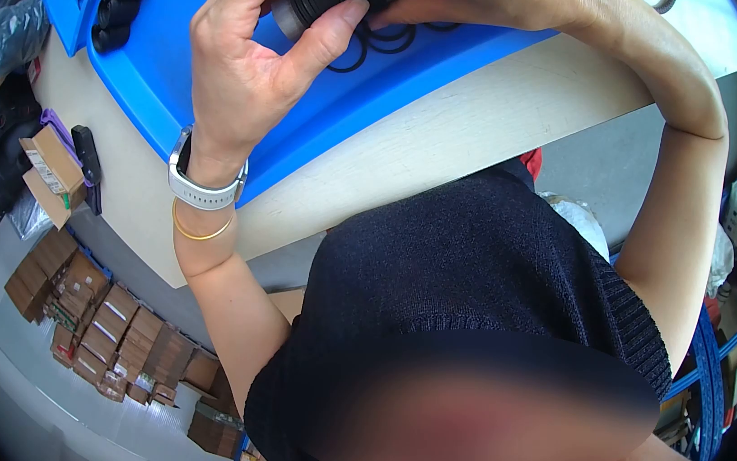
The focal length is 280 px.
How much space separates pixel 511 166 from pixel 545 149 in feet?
2.512

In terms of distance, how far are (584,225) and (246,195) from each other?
1.170m

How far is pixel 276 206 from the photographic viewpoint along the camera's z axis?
29.6 cm

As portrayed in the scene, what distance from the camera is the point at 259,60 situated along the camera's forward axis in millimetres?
108

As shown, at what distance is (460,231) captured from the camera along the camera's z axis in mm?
200

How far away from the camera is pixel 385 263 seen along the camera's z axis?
0.212 m

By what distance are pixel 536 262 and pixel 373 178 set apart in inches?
6.16

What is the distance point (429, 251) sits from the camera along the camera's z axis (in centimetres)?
20.7

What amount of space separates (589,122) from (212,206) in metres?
0.316

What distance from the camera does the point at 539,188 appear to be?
988mm

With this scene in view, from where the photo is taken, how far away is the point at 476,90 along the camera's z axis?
177 mm

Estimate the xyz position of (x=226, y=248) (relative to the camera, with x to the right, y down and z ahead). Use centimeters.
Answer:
(-15.8, 2.2, 28.2)

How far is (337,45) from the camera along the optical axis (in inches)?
4.14

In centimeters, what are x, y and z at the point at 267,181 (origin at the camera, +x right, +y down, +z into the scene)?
(-8.9, -4.2, 22.9)

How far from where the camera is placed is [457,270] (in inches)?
7.42

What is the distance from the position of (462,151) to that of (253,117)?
16.6 cm

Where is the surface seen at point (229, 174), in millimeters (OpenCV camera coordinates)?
(-91, -36, 164)
